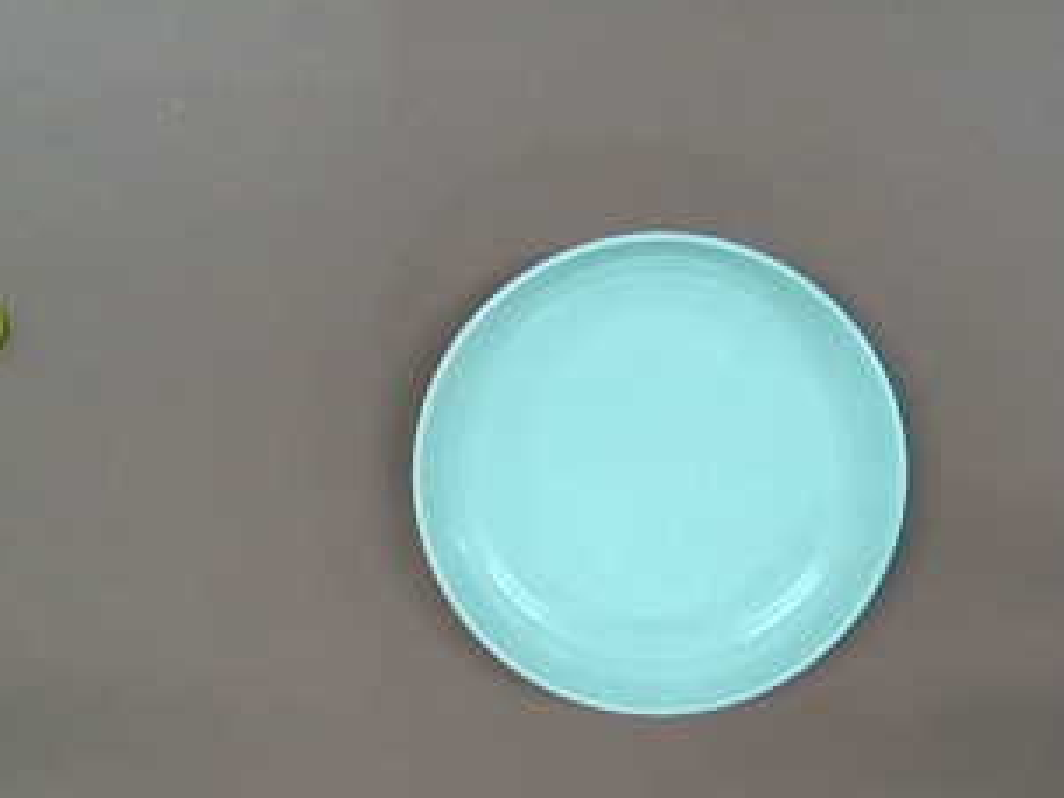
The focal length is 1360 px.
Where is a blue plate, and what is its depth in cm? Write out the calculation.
Location: (663, 449)
Edges: (414, 472), (904, 472)
Size in the image = 904 - 414 = 490 px
Real size ≈ 19.7 cm
Distance from the camera = focal length × real size / size in the image = 1360 × 19.7 / 490 = 54.7 cm
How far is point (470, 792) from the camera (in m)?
0.603
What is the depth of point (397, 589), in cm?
58.1
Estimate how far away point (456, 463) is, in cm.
55.6
